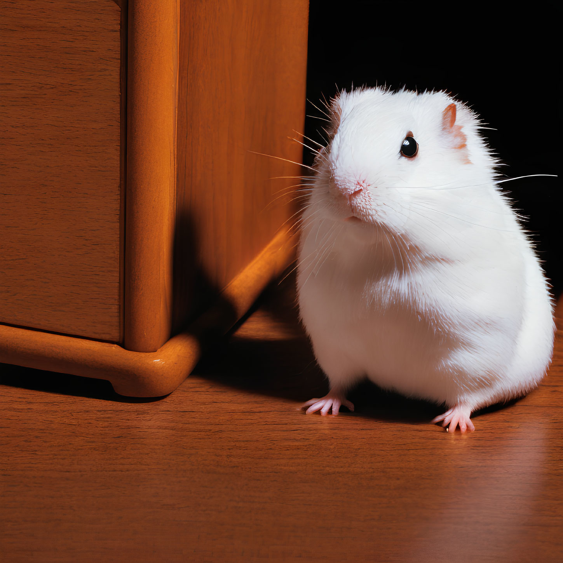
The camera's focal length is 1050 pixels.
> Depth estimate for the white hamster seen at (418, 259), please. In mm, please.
247
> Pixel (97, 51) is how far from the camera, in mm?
250
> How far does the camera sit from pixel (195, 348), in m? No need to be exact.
0.28
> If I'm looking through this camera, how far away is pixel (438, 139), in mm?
252
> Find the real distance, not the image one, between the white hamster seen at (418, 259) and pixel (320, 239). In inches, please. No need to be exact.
1
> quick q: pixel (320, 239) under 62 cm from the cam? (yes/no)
Yes
